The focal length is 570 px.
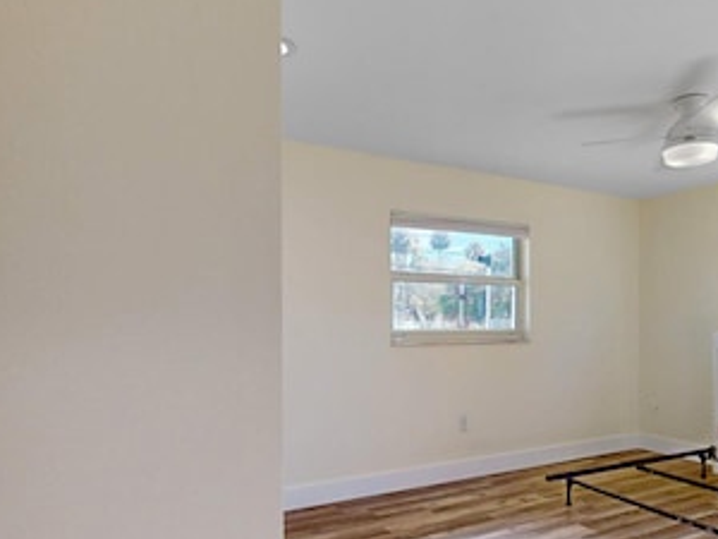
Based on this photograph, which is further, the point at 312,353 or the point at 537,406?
the point at 537,406

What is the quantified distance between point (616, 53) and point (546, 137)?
3.65ft

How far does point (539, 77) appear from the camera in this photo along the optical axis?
103 inches

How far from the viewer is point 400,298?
159 inches

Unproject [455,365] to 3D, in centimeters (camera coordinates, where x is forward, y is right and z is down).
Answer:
(413, 74, 72)

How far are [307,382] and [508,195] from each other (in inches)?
84.3

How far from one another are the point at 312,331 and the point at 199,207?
9.15 feet

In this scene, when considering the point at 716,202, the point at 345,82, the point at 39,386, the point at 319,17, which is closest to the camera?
the point at 39,386

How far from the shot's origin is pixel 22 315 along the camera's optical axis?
0.82m

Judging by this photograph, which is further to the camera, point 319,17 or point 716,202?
point 716,202

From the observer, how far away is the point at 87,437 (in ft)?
2.73

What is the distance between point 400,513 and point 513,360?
1609 millimetres

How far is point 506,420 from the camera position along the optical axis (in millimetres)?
4278

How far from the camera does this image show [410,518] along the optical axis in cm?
322

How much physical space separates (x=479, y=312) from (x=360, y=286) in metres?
1.08

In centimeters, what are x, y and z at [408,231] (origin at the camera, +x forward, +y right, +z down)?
(411, 38, -25)

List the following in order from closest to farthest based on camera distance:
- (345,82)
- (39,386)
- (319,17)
(39,386), (319,17), (345,82)

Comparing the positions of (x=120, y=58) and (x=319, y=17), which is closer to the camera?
(x=120, y=58)

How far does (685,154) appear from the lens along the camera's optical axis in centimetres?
271

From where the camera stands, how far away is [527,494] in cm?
358

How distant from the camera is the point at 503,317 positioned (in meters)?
4.44

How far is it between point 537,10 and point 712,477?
11.6ft

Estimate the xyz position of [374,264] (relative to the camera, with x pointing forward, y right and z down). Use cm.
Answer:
(391, 13, -1)
